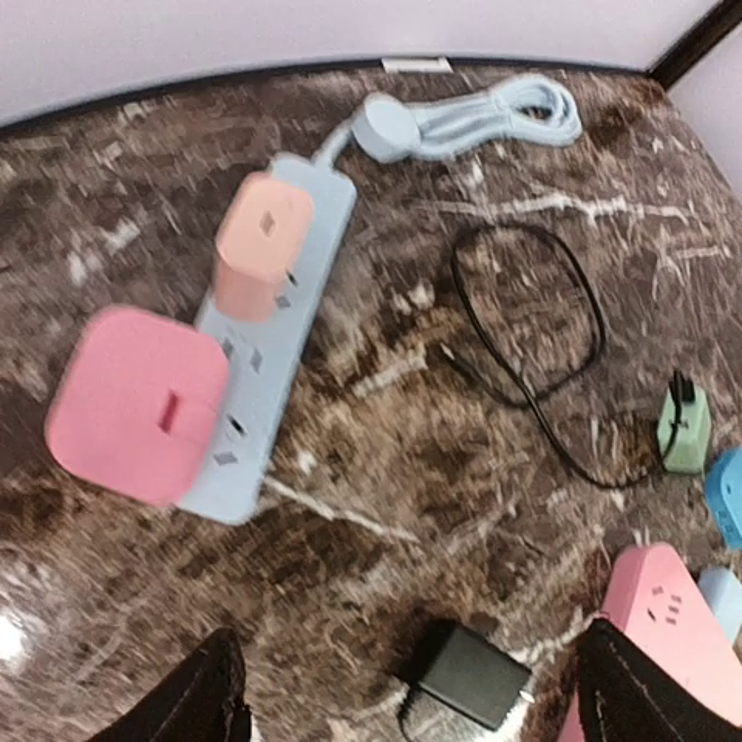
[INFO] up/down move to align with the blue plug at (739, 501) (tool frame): 4.8 inches down
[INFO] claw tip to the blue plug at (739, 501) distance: 12.7 inches
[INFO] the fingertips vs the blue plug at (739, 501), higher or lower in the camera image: lower
